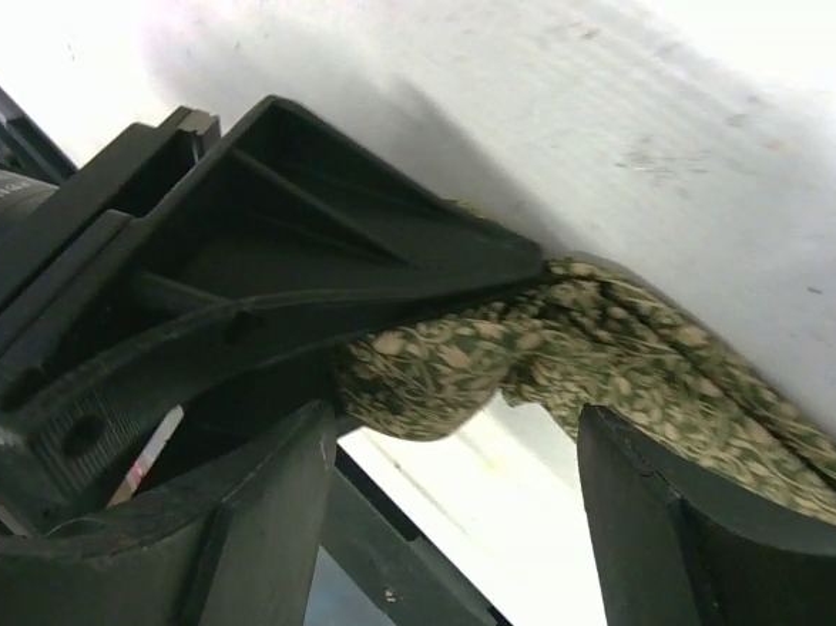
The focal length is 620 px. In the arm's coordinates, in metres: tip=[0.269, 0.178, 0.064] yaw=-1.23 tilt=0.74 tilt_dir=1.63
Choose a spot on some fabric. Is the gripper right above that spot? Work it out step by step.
Fabric: pixel (586, 342)
Where the gripper would land: (548, 339)
Offset right in the picture: about 0.009 m
Offset up in the picture: about 0.000 m
Picture right, in the arm's axes = (cos(yaw), sin(yaw)) = (cos(-1.23), sin(-1.23)) = (0.334, -0.942)
Picture up, in the arm's axes = (-sin(yaw), cos(yaw)) = (0.942, 0.334)
Move = offset right * picture right + offset up * picture up = 0.009 * (0.334, -0.942) + 0.000 * (0.942, 0.334) = (0.003, -0.008) m
Target = tip + move = (0.269, 0.178) + (0.003, -0.008) = (0.272, 0.170) m
Distance to move = sqrt(0.003^2 + (-0.008)^2) = 0.009 m
Lined up (within 0.02 m)? 0.009 < 0.02, so yes
